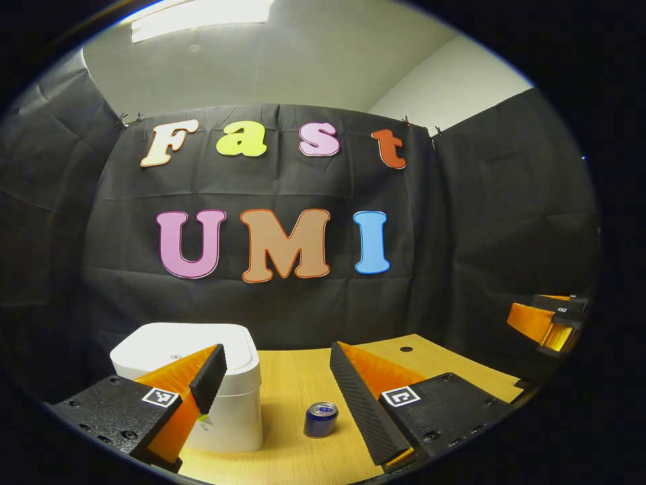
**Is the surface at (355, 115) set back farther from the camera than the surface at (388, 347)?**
Yes.

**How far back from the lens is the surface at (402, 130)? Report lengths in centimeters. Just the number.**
96.4

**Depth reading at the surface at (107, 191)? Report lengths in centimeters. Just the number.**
56.4

